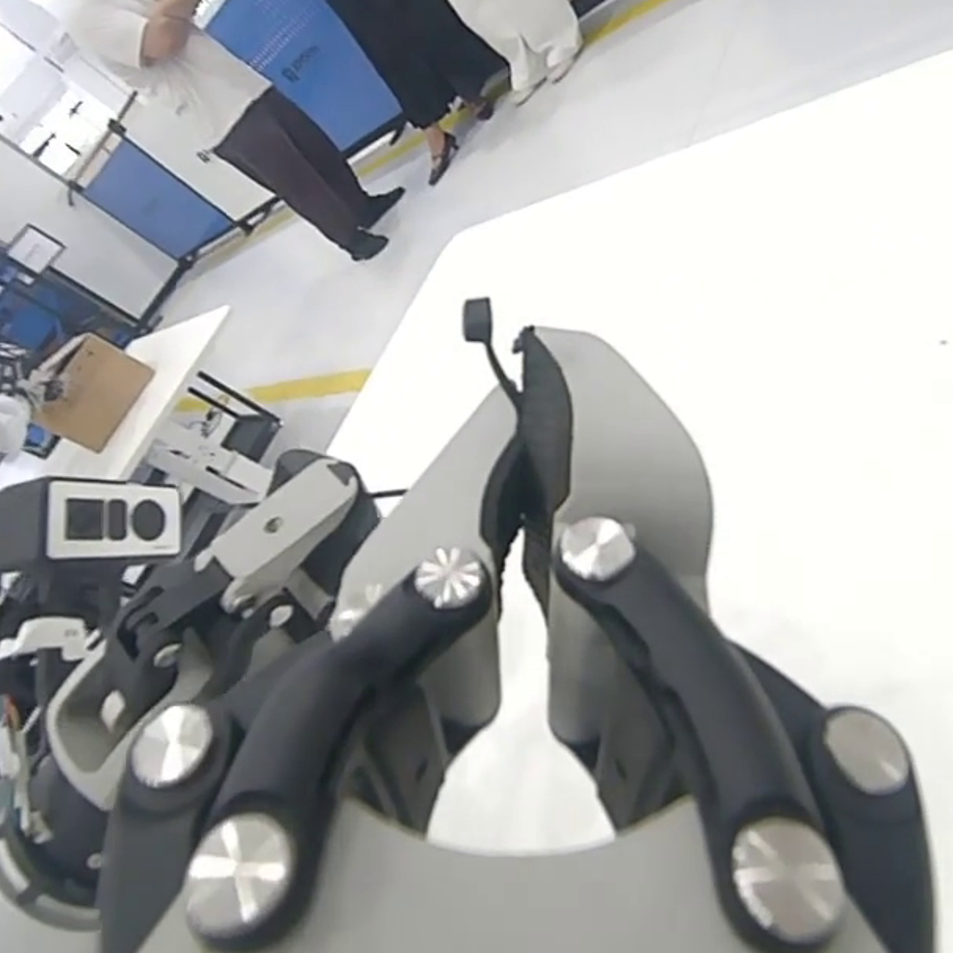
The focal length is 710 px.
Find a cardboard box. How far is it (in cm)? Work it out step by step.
Location: (91, 375)
Edge pixels: (54, 433), (113, 348)
Apparent size = sqrt((113 - 54)^2 + (433 - 348)^2) = 103 px
Physical size: about 22.0 cm
Distance = focal length * physical size / apparent size = 710 * 22.0 / 103 = 151.7 cm
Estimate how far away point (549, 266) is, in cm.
61.3
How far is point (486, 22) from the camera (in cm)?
245.7
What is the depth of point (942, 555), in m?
0.282
